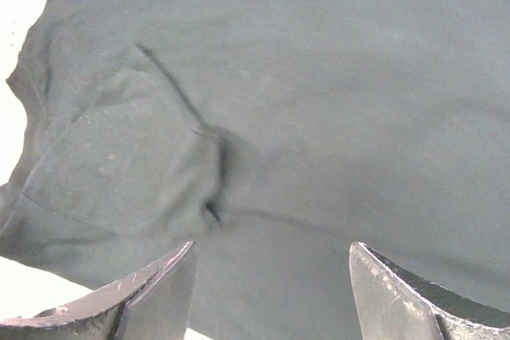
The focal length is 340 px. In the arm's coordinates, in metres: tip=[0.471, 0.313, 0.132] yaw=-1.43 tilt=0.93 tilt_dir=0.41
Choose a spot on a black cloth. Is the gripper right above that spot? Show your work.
Black cloth: at (278, 132)
Where the gripper would land: (323, 234)
Offset right in the picture ≈ -0.035 m
Offset up in the picture ≈ 0.079 m
Picture right, in the arm's axes = (cos(yaw), sin(yaw)) = (cos(-1.43), sin(-1.43)) = (0.140, -0.990)
Picture up, in the arm's axes = (-sin(yaw), cos(yaw)) = (0.990, 0.140)
Move = offset right × picture right + offset up × picture up = -0.035 × (0.140, -0.990) + 0.079 × (0.990, 0.140) = (0.073, 0.046) m
New position = tip + move = (0.471, 0.313) + (0.073, 0.046) = (0.544, 0.359) m
Distance to move = √(0.073² + 0.046²) = 0.086 m
Lined up (within 0.02 m)? 0.086 ≥ 0.02, so no
